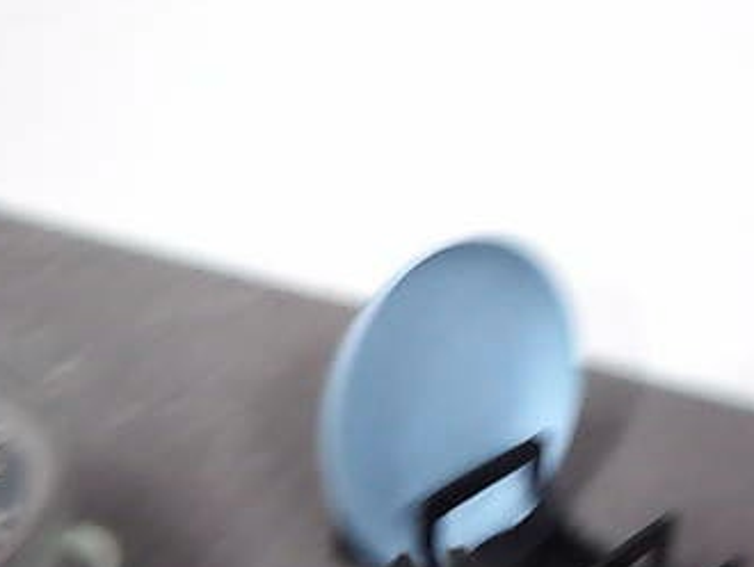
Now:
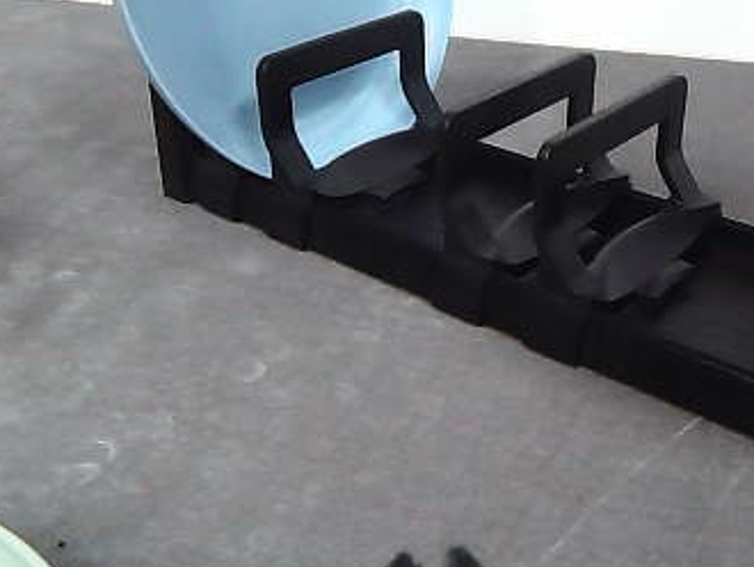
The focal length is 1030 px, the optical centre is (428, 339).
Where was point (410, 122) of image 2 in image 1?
[526, 515]
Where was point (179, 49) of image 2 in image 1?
[362, 491]
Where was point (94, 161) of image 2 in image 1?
[283, 505]
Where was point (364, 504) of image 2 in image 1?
out of view
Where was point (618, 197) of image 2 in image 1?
out of view
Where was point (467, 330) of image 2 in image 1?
out of view
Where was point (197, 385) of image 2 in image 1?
out of view
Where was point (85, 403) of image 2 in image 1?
out of view
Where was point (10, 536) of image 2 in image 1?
out of view
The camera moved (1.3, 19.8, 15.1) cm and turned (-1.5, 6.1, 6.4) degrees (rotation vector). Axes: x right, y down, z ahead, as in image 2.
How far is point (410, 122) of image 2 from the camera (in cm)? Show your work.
In image 1: (526, 515)
Lens distortion: small
With the camera's turn undone = (526, 515) rotated by (1.5, -6.1, -6.4) degrees = (433, 481)
Shift in y = 481 - 122 = 359 px
Pixels from centre = 481 - 339 = 142 px
Depth = (focal length * move down - pixels from centre * move ahead) / shift = (1030 * 19.8 - 142 * 15.1) / 359 = (20394 - 2144.2) / 359 = 18249.8 / 359 = 50.8 cm
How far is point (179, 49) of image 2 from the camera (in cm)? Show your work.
In image 1: (362, 491)
Lens distortion: small
With the camera's turn undone = (362, 491) rotated by (1.5, -6.1, -6.4) degrees = (267, 478)
Shift in y = 478 - 49 = 429 px
Pixels from centre = 478 - 339 = 139 px
Depth = (focal length * move down - pixels from centre * move ahead) / shift = (1030 * 19.8 - 139 * 15.1) / 429 = (20394 - 2098.9) / 429 = 18295.1 / 429 = 42.6 cm
